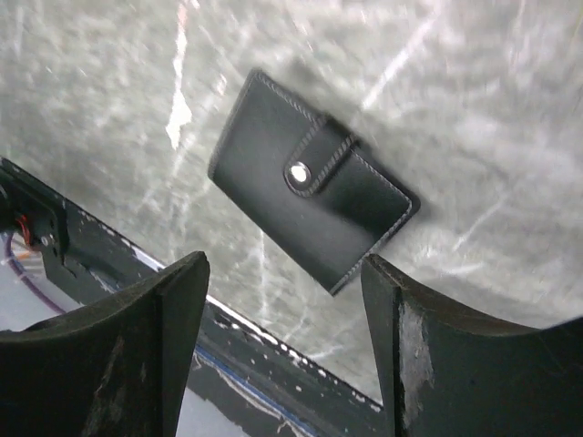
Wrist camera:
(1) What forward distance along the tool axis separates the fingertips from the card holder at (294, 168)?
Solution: 1.9 in
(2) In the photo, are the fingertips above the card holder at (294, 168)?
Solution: no
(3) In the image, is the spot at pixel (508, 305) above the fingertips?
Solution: no
